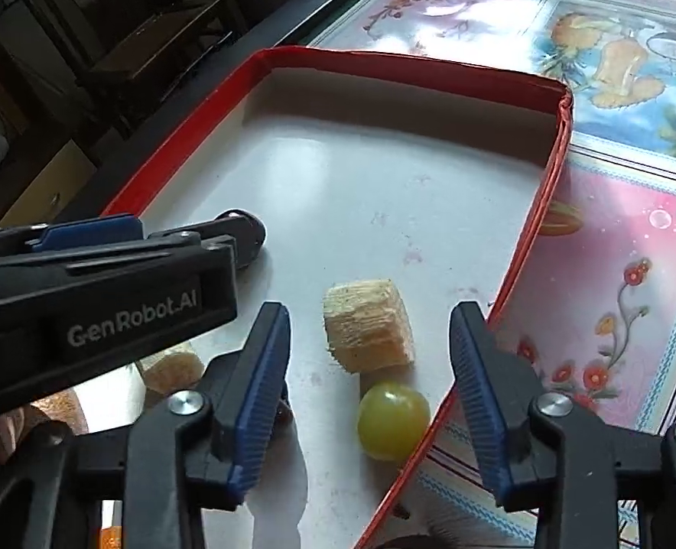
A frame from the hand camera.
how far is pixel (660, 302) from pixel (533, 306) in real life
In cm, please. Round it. 5 centimeters
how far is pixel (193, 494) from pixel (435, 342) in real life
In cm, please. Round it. 12 centimeters
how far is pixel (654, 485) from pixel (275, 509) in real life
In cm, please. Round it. 13 centimeters
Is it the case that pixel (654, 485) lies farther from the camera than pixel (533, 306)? nope
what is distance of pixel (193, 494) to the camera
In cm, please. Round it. 7 centimeters
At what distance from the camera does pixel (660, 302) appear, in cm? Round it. 15 centimeters
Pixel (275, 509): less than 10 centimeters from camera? nope
